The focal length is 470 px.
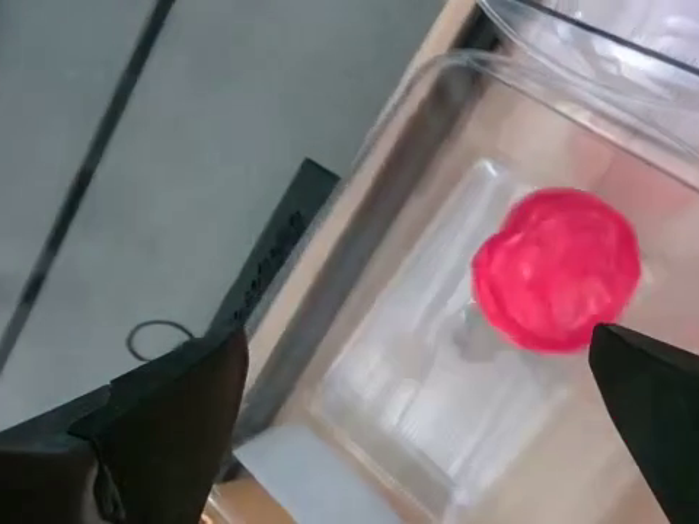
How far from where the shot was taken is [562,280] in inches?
7.91

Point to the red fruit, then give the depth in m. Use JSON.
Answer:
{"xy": [557, 270], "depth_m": 0.202}

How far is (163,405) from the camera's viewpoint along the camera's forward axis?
75mm

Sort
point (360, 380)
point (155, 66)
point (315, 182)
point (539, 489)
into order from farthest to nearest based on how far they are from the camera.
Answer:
point (155, 66), point (315, 182), point (360, 380), point (539, 489)

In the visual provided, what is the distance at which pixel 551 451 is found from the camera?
0.263 metres

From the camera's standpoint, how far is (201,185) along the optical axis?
144.7cm

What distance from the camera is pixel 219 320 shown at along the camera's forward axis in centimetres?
70.0

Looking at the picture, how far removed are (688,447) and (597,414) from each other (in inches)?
8.13

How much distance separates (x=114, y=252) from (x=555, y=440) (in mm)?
1582

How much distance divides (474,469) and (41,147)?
1.951 m

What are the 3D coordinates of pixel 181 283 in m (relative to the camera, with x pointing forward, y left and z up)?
(1.453, 0.506, -0.064)

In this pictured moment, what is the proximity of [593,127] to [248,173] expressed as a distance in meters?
1.210

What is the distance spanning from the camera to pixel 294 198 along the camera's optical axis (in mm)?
653

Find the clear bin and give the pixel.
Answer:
(401, 380)

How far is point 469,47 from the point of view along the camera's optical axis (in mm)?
281

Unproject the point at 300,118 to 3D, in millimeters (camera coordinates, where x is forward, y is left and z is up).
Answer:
(1324, 133, 399)

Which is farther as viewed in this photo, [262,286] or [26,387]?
[26,387]

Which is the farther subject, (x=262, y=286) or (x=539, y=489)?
(x=262, y=286)

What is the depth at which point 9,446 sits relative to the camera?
0.190ft
